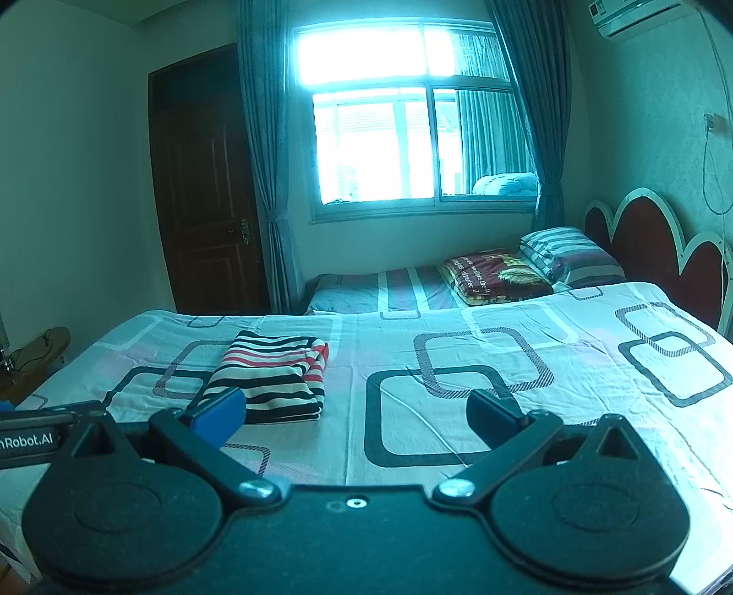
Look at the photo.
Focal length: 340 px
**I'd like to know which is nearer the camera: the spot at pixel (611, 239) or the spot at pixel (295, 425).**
spot at pixel (295, 425)

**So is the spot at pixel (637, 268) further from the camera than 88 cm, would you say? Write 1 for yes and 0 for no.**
1

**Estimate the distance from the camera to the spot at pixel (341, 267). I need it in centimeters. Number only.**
235

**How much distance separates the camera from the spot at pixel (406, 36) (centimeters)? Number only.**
184

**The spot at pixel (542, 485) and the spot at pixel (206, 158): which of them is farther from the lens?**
spot at pixel (206, 158)

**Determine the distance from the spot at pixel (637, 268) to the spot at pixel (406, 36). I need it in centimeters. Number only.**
219

